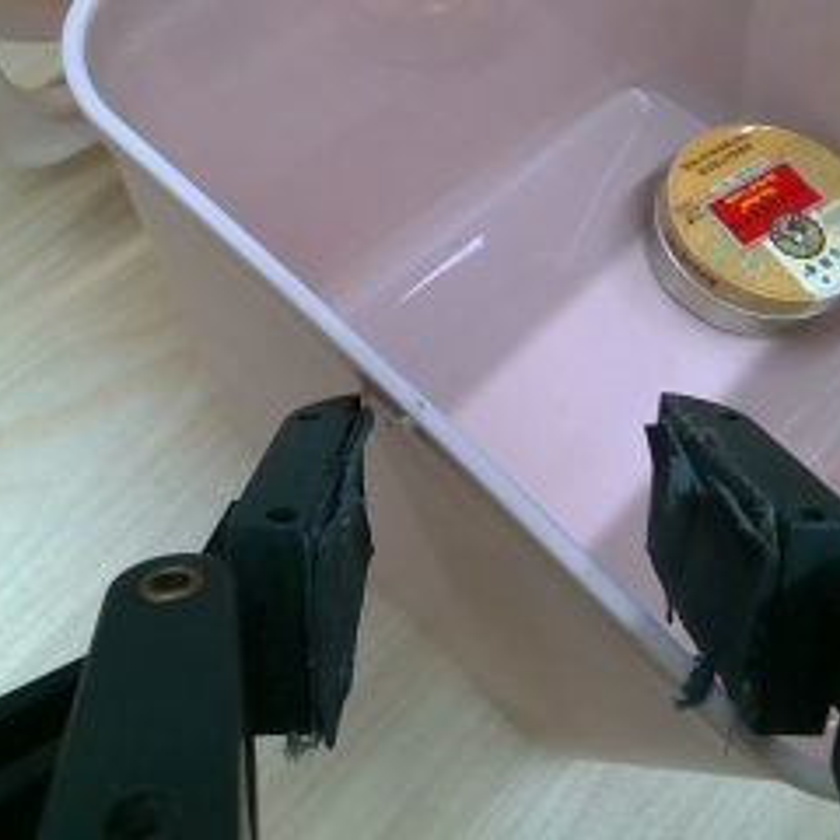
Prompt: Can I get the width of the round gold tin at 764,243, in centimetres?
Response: About 7 cm.

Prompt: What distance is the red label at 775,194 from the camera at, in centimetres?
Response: About 24 cm.

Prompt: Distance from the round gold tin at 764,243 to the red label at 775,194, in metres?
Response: About 0.02 m.

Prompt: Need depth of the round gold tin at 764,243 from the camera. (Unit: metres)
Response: About 0.23 m.

